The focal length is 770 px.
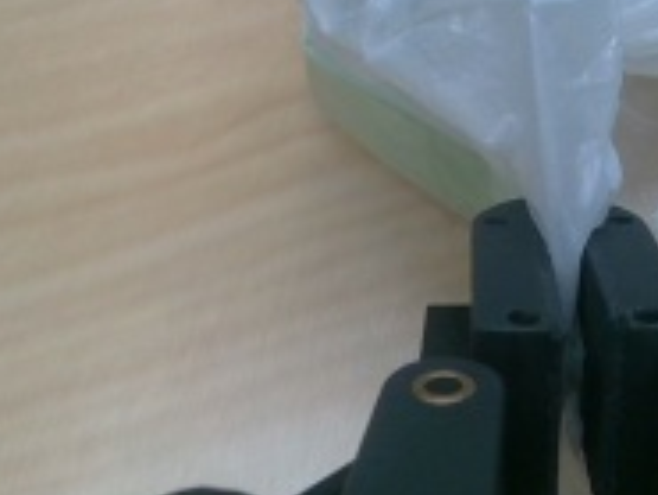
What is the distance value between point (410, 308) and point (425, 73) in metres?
0.052

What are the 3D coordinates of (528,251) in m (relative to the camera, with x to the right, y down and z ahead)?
(0.025, 0.000, 0.093)

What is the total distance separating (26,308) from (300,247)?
6.0cm

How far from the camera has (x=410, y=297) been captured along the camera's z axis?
0.527 ft

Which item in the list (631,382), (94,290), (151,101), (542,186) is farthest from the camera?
(151,101)

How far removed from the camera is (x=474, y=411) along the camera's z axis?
0.069m

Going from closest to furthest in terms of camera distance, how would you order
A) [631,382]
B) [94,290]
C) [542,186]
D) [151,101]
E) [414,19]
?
[631,382] → [542,186] → [414,19] → [94,290] → [151,101]

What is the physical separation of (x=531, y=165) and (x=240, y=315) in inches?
3.27

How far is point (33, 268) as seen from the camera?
18.5 centimetres

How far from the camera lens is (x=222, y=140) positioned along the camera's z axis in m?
0.189

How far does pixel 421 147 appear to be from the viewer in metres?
0.159

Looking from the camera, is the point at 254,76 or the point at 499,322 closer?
the point at 499,322

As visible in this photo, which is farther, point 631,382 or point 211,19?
point 211,19

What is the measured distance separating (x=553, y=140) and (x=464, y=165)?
0.044 metres

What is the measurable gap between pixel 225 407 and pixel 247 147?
6.1 cm

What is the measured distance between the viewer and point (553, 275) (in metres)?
0.088

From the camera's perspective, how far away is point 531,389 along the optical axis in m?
0.079

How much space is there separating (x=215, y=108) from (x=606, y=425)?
13.8 centimetres

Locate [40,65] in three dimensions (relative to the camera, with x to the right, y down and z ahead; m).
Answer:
(-0.072, -0.047, 0.211)

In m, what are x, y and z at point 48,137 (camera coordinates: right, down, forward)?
(-0.066, -0.027, 0.201)

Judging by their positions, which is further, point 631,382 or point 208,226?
point 208,226

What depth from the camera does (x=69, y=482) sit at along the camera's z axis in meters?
0.160

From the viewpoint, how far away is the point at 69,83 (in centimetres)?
20.7
